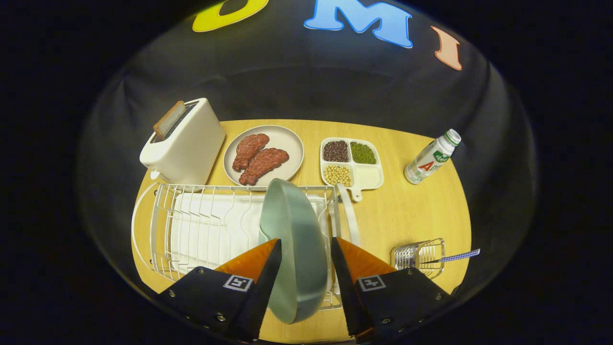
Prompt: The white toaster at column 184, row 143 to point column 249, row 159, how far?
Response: 16.5 centimeters

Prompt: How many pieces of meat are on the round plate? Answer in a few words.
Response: Two pieces

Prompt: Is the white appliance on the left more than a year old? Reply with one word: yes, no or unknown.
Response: Unknown

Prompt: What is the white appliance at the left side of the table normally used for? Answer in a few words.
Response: Toasting bread

